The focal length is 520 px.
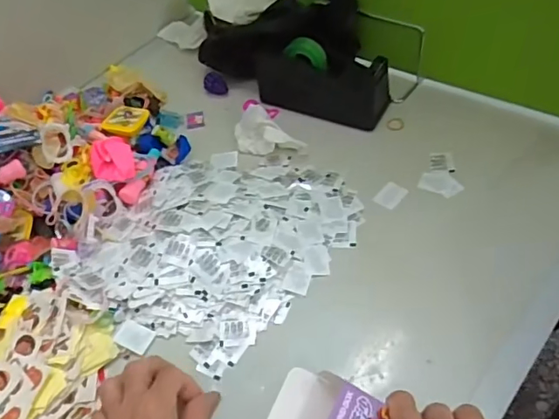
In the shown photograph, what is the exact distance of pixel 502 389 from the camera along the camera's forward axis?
15.93 inches

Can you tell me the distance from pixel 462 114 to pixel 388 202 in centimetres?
15.3

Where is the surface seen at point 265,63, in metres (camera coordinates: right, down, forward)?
(-0.017, -0.178, 0.630)

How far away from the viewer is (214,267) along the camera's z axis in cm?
47.2

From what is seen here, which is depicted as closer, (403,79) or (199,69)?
(403,79)

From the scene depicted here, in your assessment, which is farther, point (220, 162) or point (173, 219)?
point (220, 162)

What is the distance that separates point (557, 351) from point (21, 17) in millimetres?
1135

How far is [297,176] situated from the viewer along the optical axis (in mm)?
555

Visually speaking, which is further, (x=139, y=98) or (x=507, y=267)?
(x=139, y=98)

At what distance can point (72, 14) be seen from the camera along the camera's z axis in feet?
2.500

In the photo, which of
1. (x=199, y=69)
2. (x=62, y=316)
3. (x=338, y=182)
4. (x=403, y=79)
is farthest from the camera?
(x=199, y=69)

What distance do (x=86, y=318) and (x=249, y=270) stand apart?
15.3cm

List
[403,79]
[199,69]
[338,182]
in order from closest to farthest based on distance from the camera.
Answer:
[338,182]
[403,79]
[199,69]

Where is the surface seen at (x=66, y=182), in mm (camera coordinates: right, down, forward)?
(-224, -28, 536)

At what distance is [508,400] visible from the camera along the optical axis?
397mm

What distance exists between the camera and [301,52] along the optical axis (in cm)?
58.2

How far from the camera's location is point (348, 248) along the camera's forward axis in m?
0.503

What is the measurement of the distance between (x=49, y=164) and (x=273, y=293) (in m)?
0.272

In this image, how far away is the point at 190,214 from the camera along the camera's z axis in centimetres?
50.2

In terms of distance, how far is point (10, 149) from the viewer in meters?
0.503

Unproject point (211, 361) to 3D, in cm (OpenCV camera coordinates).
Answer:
(-5.8, 13.0, 43.9)

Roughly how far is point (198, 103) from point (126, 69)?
132 mm

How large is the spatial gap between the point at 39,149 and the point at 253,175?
0.224m
